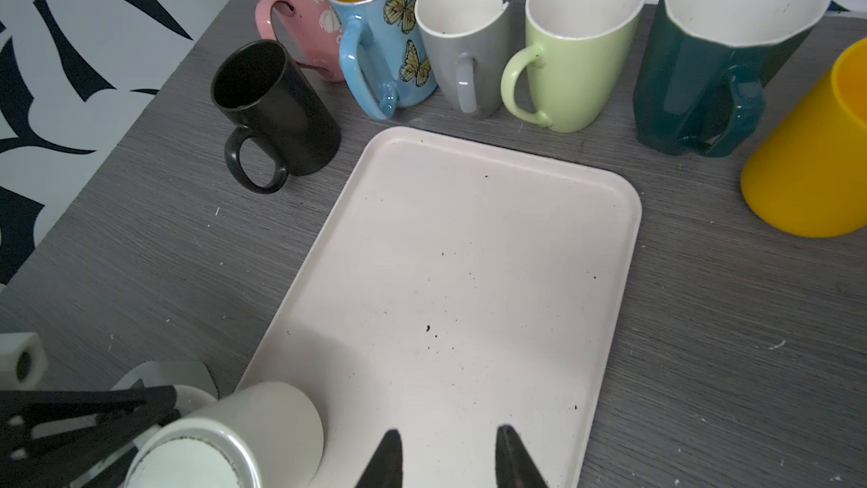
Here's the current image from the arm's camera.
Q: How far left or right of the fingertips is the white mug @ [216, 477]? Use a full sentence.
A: Centering the tool tip on the white mug @ [216, 477] calls for a sideways translation of 12.8 centimeters to the left.
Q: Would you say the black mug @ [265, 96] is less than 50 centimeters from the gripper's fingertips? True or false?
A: true
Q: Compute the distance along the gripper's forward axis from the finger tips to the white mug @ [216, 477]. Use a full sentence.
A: In the pointing direction, the distance still to close between the jaws and the white mug @ [216, 477] is 4.5 centimeters.
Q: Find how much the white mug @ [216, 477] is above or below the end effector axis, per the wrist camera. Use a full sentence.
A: In the gripper's frame, the white mug @ [216, 477] sits relative to its pointing line, up or down, at 9.3 centimeters down.
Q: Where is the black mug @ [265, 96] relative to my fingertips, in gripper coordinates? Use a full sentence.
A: In the end effector's frame, the offset from the fingertips to the black mug @ [265, 96] is 16.7 centimeters to the left, 7.1 centimeters up and 25.1 centimeters forward.
